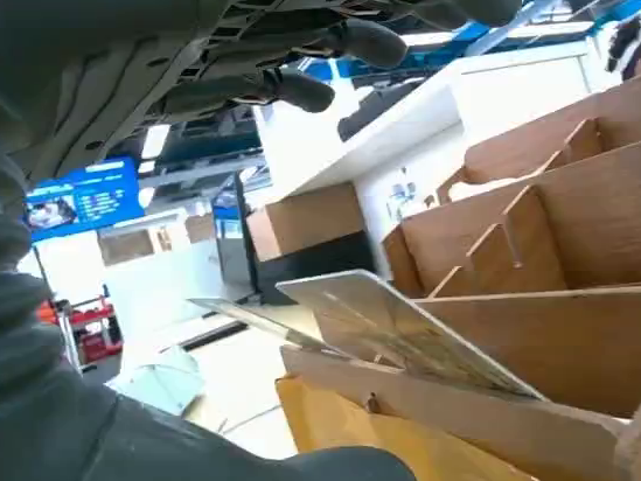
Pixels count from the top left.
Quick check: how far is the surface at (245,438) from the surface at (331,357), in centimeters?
17.9 cm

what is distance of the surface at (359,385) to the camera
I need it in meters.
0.172 m

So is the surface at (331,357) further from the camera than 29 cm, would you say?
no

